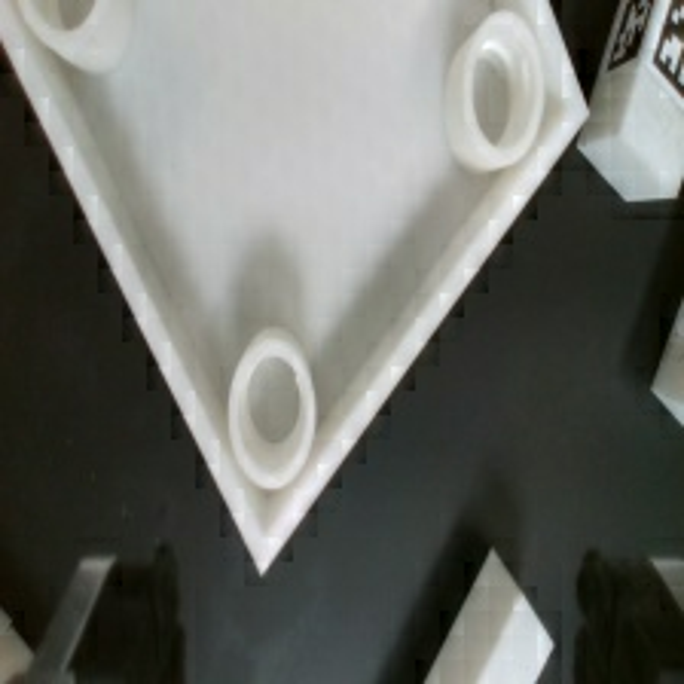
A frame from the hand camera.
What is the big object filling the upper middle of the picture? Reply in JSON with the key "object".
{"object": "white panel with a raised rim"}
Work out how far the leg at column 508, row 621 is from the camera's viewpoint. Reply in plain English.
I'd estimate 20.8 centimetres.
What is the Euclidean distance between the leg at column 508, row 621 and pixel column 395, row 264? Reply in plain English.
Approximately 9.9 centimetres.
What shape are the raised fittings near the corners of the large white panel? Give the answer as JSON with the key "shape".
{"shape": "ring"}
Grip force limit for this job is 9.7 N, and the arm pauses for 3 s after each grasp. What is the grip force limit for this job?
The grip force limit is 9.7 N.
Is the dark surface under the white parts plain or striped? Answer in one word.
Plain
How long would a straight line from pixel column 138, row 196 to pixel column 306, row 587 be? Reply in plain English.
Around 11.9 centimetres, point to point.
